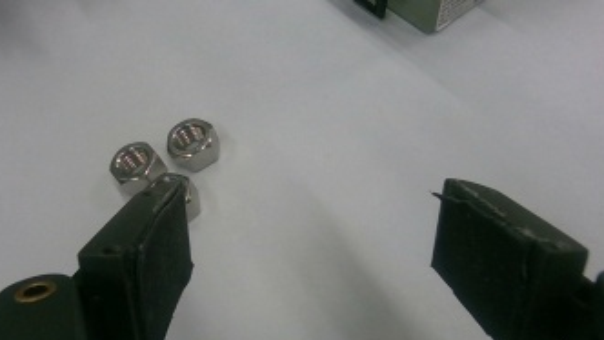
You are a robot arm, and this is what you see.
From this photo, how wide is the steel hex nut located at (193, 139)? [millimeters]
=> 22
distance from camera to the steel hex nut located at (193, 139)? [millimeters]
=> 180
